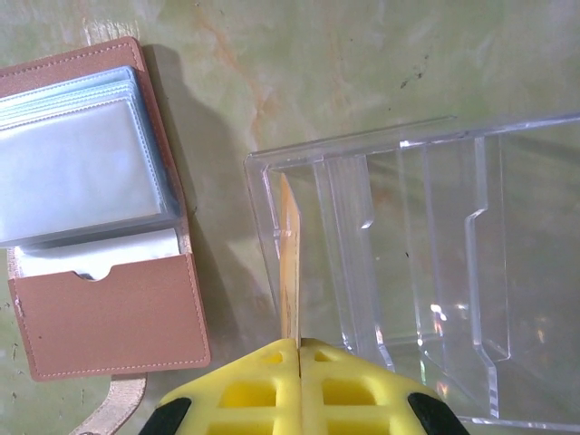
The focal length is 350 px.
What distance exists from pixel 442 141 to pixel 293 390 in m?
0.128

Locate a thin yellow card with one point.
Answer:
(290, 263)

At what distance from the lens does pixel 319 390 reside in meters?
0.065

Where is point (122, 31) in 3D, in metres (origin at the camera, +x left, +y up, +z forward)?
(0.076, 0.084, 0.157)

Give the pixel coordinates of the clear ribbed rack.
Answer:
[425, 254]

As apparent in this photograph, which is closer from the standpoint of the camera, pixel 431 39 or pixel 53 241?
pixel 431 39

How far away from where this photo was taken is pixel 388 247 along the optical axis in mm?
168

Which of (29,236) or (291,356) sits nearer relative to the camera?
(291,356)

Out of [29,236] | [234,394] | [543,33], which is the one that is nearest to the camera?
[234,394]

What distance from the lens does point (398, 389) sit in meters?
0.064

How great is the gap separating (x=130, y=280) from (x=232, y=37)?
12.5 cm

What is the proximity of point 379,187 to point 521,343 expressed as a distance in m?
0.107

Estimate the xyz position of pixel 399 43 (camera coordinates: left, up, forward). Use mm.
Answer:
(-44, 73, 146)

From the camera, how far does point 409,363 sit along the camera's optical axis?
7.15 inches

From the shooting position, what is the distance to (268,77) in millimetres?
155

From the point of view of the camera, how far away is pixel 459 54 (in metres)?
0.144

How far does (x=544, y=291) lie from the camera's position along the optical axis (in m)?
0.166

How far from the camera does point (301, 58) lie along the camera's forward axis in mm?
152

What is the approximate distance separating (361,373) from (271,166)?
0.112 metres
